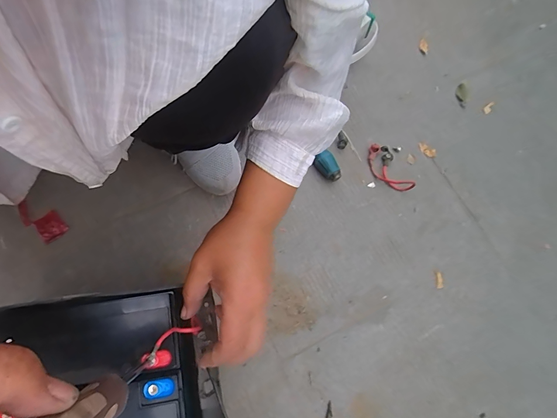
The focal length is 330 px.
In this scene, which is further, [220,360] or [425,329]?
[425,329]

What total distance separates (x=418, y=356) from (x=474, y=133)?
498mm

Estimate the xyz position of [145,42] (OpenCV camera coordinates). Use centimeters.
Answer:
(-6.5, -8.1, 15.3)

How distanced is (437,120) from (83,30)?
0.772 meters

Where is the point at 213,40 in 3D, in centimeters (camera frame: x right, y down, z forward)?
(-3.1, -8.0, 15.3)

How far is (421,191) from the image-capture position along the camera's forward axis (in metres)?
0.663

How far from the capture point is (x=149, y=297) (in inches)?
13.12

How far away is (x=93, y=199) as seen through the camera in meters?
0.545

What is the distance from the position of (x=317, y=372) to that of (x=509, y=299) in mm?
344

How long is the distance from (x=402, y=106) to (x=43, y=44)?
0.726m

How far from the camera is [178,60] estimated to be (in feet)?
0.511

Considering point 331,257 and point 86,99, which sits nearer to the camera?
point 86,99

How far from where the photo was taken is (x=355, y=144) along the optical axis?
2.173ft

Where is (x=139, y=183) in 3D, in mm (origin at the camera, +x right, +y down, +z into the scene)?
(-247, -45, 558)

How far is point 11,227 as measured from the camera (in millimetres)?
511

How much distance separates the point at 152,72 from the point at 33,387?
150 millimetres

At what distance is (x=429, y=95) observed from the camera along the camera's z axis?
81.3cm

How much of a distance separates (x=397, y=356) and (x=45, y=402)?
1.674 ft

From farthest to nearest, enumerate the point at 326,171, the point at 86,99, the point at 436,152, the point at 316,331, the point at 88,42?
the point at 436,152 → the point at 326,171 → the point at 316,331 → the point at 86,99 → the point at 88,42

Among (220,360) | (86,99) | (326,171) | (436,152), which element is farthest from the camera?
(436,152)

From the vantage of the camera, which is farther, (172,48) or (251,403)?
(251,403)

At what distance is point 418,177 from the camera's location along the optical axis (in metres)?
0.654

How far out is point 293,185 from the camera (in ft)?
1.051
